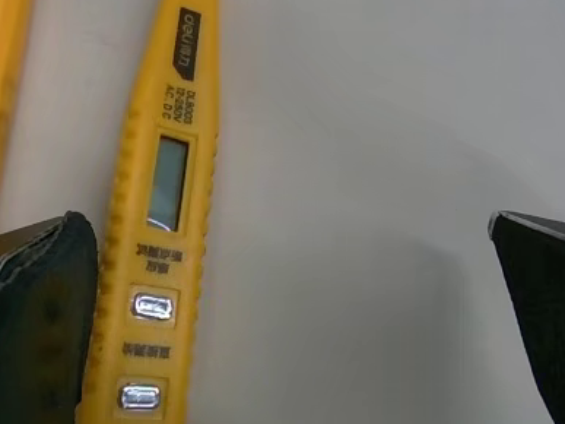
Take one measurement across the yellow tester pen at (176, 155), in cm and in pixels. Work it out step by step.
Actual size: about 1.7 cm
Opposite edges: (120, 149), (213, 160)
Apparent size = sqrt((213 - 120)^2 + (160 - 149)^2) = 94 px
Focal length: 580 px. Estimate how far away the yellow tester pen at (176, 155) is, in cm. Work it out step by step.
Distance from the camera = focal length * actual size / apparent size = 580 * 1.7 / 94 = 10.5 cm
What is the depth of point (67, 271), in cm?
8.3
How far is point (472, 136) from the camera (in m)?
0.120
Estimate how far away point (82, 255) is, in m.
0.092
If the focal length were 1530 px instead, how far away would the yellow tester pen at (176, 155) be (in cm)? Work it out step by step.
Distance from the camera = focal length * actual size / apparent size = 1530 * 1.7 / 94 = 27.7 cm
